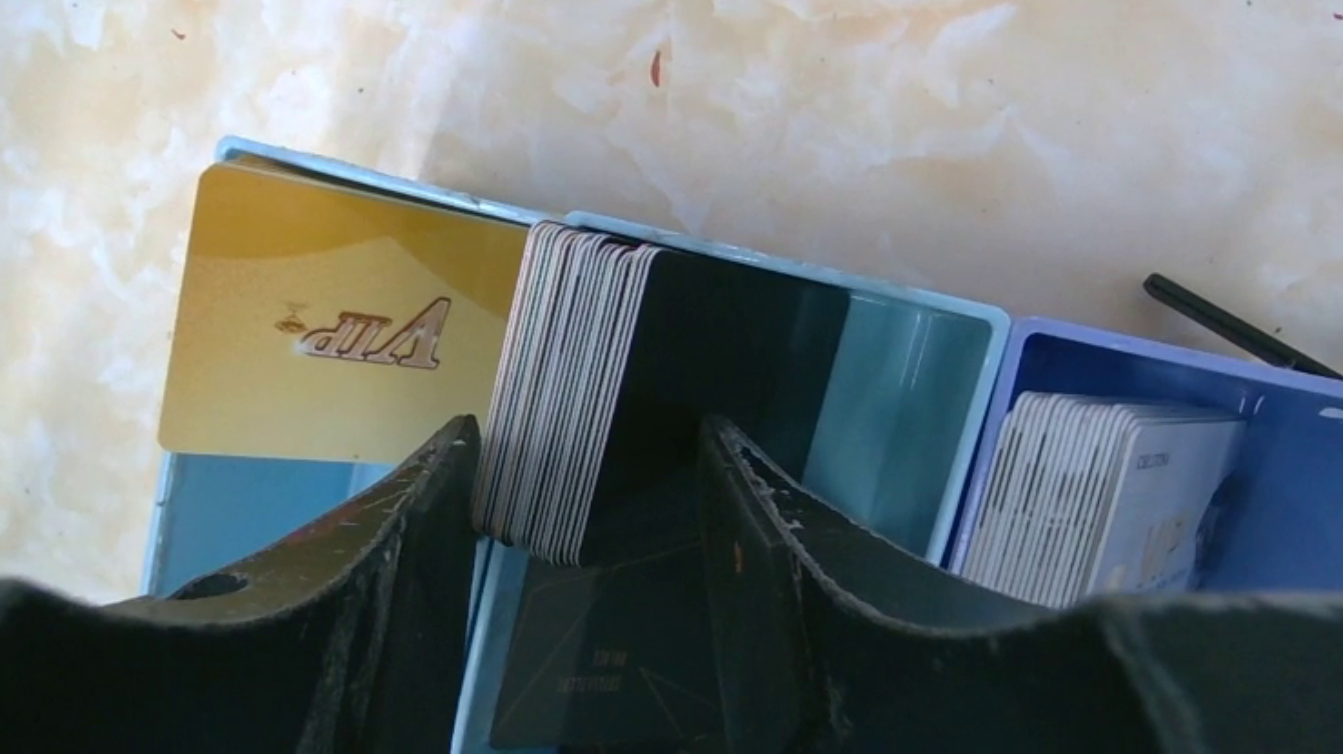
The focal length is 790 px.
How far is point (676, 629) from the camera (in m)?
0.175
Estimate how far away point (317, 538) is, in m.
0.089
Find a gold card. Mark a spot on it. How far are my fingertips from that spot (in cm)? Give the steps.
Where the fingertips would meet: pixel (591, 432), depth ≈ 14.9 cm
Gold card: pixel (348, 286), depth ≈ 15.4 cm
Ahead = object depth − fingertip depth = 15.4 − 14.9 = 0.5 cm
Right of the fingertips ≈ -4.8 cm
Down from the fingertips ≈ -2.8 cm
Total distance = √(ahead² + right² + down²) = √(0.5² + (-4.8)² + (-2.8)²) = 5.6 cm
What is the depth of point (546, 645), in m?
0.164
